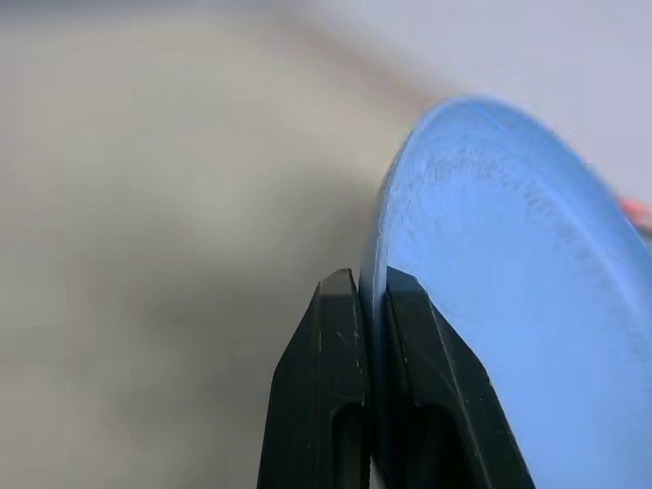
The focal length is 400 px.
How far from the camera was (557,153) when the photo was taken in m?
0.19

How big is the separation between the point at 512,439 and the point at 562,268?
0.506 ft

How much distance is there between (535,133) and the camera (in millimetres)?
181

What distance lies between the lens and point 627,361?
188 millimetres

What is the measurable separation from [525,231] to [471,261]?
0.153ft

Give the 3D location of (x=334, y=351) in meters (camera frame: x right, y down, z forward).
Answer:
(0.001, 0.017, 0.066)

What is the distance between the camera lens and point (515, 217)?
172 mm

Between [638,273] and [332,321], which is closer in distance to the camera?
[332,321]

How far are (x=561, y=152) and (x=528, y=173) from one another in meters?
0.03

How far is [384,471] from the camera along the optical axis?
68 millimetres

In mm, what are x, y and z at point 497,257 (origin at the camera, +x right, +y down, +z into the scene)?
(67, 4, 158)

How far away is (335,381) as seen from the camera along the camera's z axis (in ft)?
0.20

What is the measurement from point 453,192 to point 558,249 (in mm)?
79

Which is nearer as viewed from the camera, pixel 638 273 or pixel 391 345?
pixel 391 345

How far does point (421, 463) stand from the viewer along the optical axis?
0.206 feet

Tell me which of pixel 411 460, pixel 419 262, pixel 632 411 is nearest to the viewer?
pixel 411 460

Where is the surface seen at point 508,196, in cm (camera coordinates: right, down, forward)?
(7.8, -2.1, 17.1)

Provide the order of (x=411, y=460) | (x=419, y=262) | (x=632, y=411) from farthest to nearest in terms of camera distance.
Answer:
(x=632, y=411), (x=419, y=262), (x=411, y=460)

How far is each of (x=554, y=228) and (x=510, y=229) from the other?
0.04 metres

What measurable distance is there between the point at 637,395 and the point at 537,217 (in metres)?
0.09

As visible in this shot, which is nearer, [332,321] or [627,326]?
[332,321]

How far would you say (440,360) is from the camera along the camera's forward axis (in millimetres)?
65

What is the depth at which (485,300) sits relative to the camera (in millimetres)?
146
